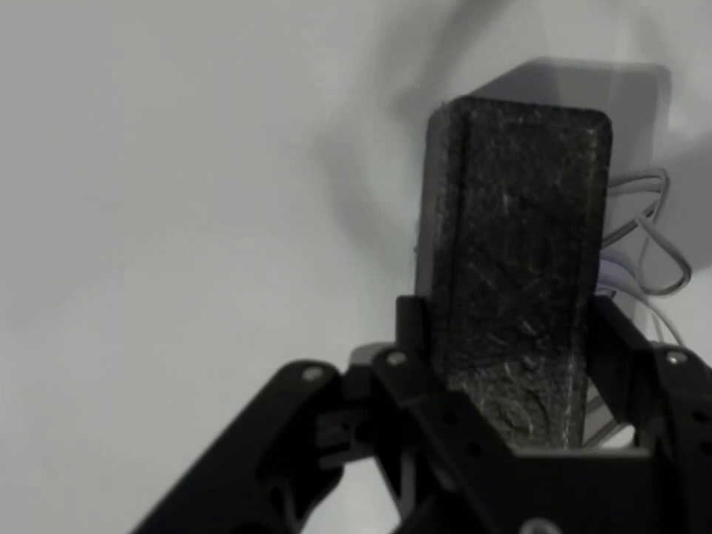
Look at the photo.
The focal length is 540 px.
Q: I'm trying to tell which is farther from the camera, the surface at (476,441) or the glossy white whiteboard at (144,222). Answer in a sentence.
A: Of the surface at (476,441) and the glossy white whiteboard at (144,222), the more remote from the camera is the glossy white whiteboard at (144,222).
Q: Estimate how far from the lens the surface at (178,199) is. [mm] Answer in a sentence.
A: Measured from the camera, the surface at (178,199) is 200 millimeters away.
Q: What depth does the camera see the surface at (464,469) at, in mm? Answer in a sentence.
A: Looking through the camera, the surface at (464,469) is about 80 millimeters away.
Q: Tell me which of the surface at (508,433) and the surface at (85,185) is more distant from the lens. Answer in a sentence.
A: Checking the surface at (508,433) against the surface at (85,185), the farther from the camera turns out to be the surface at (85,185).
Q: quick check: the surface at (693,291) or the surface at (576,354) closer to cam? Answer in a sentence.
A: Comparing how far the surface at (693,291) and the surface at (576,354) are from the camera, the nearer is the surface at (576,354).
